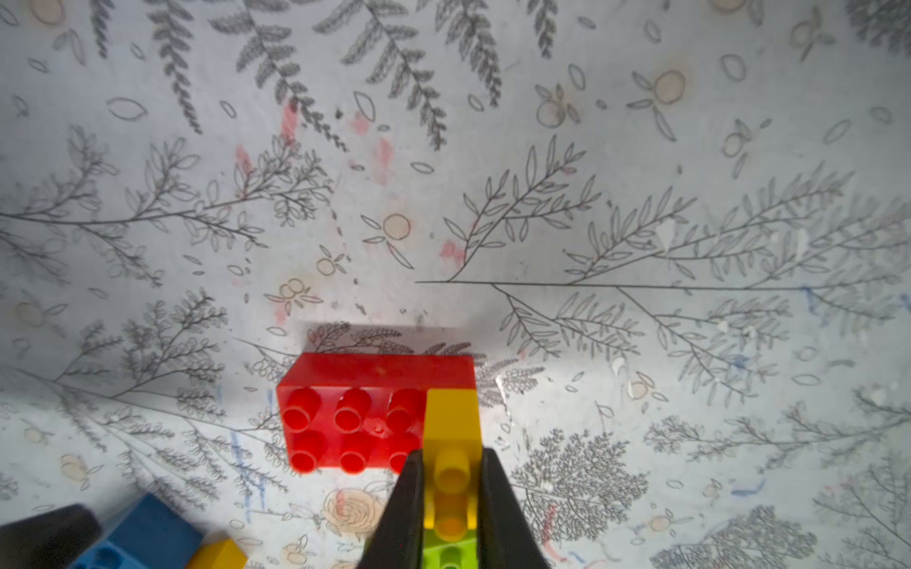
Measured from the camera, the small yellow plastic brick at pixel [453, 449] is 8.3 centimetres away.
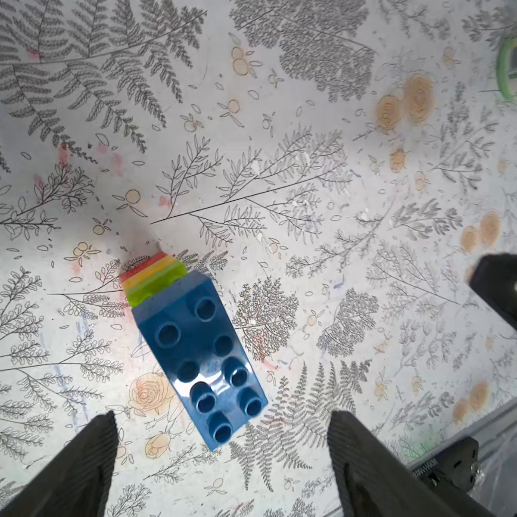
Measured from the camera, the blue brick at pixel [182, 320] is 10.7 centimetres away.
